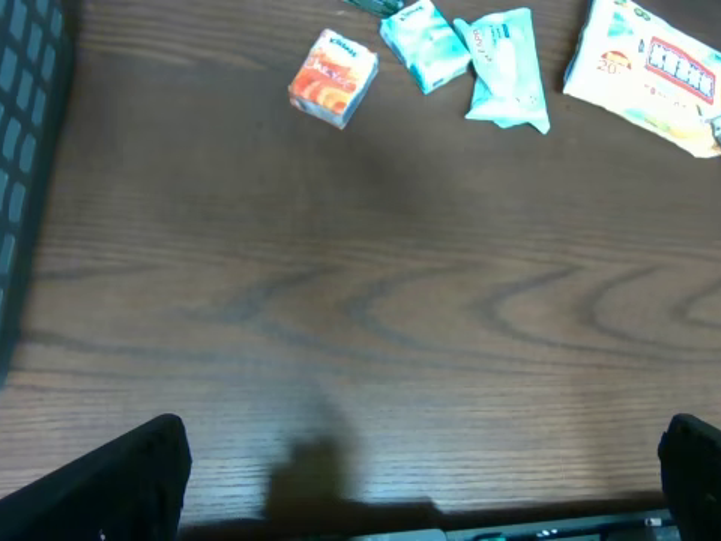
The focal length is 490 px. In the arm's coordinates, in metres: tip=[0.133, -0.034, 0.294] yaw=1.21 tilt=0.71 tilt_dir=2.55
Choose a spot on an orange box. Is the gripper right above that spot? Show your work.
Orange box: at (337, 72)
Going straight down, the gripper lands at: (344, 401)
Gap right in the picture ≈ -0.019 m
Gap up in the picture ≈ 0.272 m
Picture right, in the arm's axes = (cos(yaw), sin(yaw)) = (cos(1.21), sin(1.21)) = (0.353, 0.936)
Picture up, in the arm's axes = (-sin(yaw), cos(yaw)) = (-0.936, 0.353)
Move = gap right × picture right + gap up × picture up = -0.019 × (0.353, 0.936) + 0.272 × (-0.936, 0.353) = (-0.261, 0.078) m
Goal = tip + move = (0.133, -0.034) + (-0.261, 0.078) = (-0.128, 0.044) m
Length of the move = √((-0.261)² + 0.078²) = 0.272 m
Lined up (within 0.02 m)? 0.272 ≥ 0.02, so no
